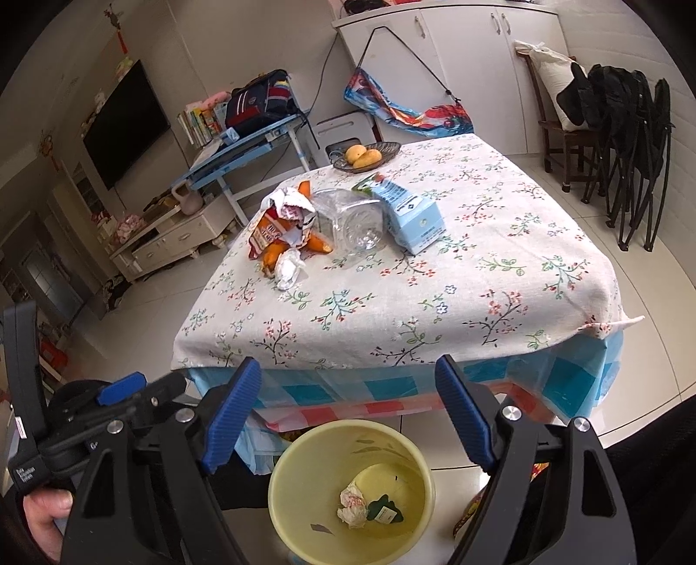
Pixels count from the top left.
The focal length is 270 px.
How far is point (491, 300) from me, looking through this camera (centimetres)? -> 18.4 centimeters.
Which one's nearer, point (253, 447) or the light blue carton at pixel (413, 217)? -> The light blue carton at pixel (413, 217).
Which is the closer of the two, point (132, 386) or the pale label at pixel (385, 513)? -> Point (132, 386).
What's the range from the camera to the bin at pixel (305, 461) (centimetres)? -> 34.0 centimeters.
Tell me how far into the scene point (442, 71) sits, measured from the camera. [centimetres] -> 87.8 centimeters.
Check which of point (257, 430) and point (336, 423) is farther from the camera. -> Point (257, 430).
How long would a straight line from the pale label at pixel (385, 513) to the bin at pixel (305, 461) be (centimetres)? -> 21.5 centimeters.
